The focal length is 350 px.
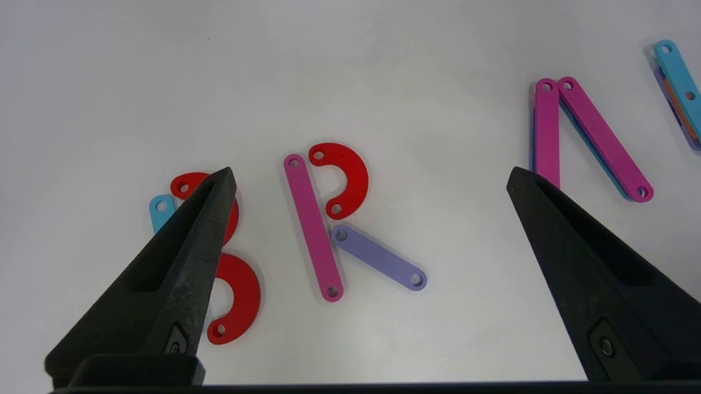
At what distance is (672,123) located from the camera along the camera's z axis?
0.328 m

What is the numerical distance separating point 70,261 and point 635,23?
0.575m

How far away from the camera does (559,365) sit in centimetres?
27.7

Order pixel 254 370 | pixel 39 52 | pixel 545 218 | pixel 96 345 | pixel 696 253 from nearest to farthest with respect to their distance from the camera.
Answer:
pixel 96 345
pixel 545 218
pixel 254 370
pixel 696 253
pixel 39 52

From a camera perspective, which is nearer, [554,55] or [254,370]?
[254,370]

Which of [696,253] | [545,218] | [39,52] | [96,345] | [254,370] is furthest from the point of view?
[39,52]

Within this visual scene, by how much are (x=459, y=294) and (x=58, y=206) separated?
0.352 m

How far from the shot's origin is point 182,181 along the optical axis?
12.02 inches

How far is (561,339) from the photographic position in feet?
0.925

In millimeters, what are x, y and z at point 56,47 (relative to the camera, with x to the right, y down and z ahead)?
(-286, -144, 344)

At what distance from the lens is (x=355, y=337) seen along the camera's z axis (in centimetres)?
28.1

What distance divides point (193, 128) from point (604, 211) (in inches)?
14.76

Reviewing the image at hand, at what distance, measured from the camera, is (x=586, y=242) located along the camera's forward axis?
0.287 feet

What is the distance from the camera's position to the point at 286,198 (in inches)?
12.11

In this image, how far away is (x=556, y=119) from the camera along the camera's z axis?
1.034 ft

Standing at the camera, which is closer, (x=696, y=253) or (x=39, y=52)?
(x=696, y=253)

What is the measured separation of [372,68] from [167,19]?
21.3 cm

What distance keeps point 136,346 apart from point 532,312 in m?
0.301

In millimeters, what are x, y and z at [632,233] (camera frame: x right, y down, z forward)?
(248, 34, 303)

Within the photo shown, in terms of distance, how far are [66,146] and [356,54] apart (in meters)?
0.281

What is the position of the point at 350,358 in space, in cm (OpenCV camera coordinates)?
(0.3, 12.9, 27.7)

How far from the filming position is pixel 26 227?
301 mm

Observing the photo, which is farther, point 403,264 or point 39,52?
point 39,52
